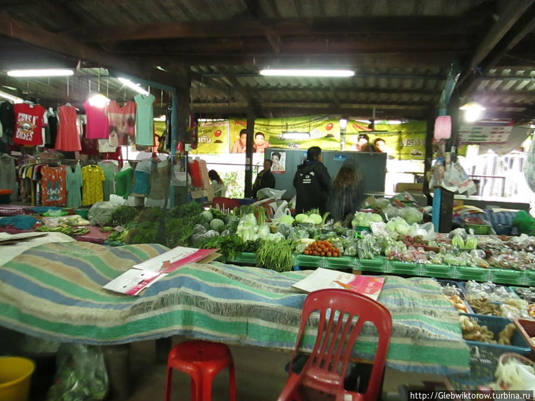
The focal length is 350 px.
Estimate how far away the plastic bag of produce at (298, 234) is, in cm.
435.9
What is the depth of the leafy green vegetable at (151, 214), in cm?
489.1
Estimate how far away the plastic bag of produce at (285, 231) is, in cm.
454.7
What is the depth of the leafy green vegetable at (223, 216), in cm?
516.8
